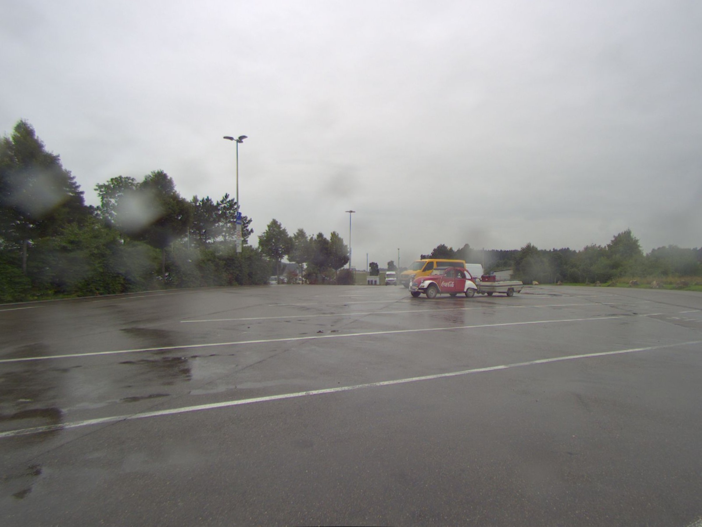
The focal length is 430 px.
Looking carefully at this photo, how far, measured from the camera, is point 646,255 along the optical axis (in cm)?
6867

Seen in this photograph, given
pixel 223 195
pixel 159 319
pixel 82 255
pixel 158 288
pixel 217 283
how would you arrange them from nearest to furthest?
pixel 159 319 → pixel 82 255 → pixel 158 288 → pixel 217 283 → pixel 223 195

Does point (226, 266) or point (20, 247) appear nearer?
point (20, 247)

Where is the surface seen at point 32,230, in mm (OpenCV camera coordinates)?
(-12138, -1199, 16360)

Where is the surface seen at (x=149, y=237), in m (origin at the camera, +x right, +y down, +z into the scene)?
(-10.81, -1.34, 23.08)

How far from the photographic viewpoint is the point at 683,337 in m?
9.97

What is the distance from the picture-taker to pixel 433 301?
20903mm

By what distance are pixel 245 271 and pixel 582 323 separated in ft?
79.2

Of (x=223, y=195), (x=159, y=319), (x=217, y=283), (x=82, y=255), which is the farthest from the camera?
(x=223, y=195)

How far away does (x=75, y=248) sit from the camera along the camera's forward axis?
1794 centimetres

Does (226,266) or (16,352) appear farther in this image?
(226,266)

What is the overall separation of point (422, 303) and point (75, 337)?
15234 millimetres

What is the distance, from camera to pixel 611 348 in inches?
324

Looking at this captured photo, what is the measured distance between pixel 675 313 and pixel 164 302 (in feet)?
57.1

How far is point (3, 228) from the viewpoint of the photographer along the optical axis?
618 inches

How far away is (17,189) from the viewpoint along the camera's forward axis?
15.5 m

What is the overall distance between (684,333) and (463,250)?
49129 mm

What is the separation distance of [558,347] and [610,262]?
76.9m

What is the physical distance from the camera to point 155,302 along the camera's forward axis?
14.9m

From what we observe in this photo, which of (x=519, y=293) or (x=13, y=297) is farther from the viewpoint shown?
(x=519, y=293)

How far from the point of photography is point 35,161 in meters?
15.9

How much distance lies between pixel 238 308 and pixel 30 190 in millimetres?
9540

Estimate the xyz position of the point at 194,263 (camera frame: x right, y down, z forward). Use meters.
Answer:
(-9.49, 0.00, 26.11)
